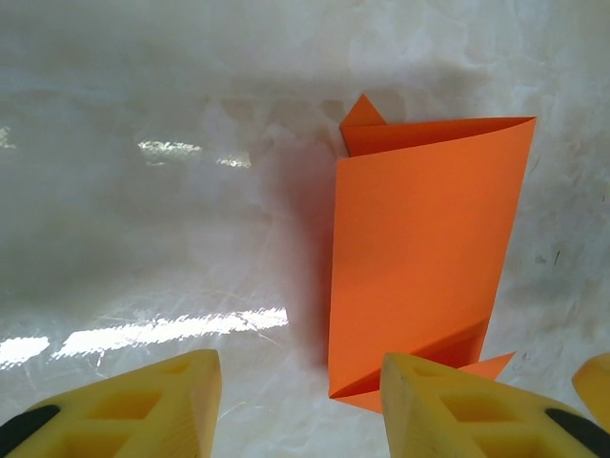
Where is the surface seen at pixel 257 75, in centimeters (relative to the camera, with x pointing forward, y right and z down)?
(11.8, -1.3, -4.9)

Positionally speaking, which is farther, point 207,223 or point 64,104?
point 207,223

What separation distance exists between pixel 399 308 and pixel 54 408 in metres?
0.115

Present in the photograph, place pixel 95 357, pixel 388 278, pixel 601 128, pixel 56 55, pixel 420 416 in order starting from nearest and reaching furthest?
pixel 420 416
pixel 56 55
pixel 95 357
pixel 388 278
pixel 601 128

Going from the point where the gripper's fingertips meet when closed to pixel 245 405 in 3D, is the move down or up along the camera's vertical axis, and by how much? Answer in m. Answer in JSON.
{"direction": "down", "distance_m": 0.035}

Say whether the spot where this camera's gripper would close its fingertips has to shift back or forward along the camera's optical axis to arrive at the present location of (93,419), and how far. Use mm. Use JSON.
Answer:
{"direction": "back", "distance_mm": 33}

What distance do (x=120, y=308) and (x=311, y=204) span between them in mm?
73

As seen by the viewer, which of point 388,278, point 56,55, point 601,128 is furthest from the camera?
point 601,128

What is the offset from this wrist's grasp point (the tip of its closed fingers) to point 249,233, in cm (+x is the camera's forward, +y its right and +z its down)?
(3.6, -1.8, -3.4)

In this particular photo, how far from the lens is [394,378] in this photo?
0.082 m

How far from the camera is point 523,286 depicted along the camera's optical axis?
22.9 cm

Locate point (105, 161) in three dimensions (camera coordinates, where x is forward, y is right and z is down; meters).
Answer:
(0.103, -0.054, -0.020)

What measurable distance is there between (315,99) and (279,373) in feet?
0.349

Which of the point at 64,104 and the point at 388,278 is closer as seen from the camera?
the point at 64,104

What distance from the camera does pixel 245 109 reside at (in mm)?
119

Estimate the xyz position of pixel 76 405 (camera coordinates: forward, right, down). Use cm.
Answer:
(6.4, -3.9, 3.0)

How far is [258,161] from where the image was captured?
12.5 centimetres

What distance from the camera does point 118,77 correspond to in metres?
0.100

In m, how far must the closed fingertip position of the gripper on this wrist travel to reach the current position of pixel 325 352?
0.071

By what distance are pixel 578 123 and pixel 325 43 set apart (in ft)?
0.579

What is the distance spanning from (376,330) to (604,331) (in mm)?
284

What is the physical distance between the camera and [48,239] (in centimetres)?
10.1

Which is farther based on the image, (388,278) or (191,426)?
(388,278)

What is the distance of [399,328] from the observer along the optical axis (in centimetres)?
15.0

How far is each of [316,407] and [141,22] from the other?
159 mm

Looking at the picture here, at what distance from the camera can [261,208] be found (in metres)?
0.130

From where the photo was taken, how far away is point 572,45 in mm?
194
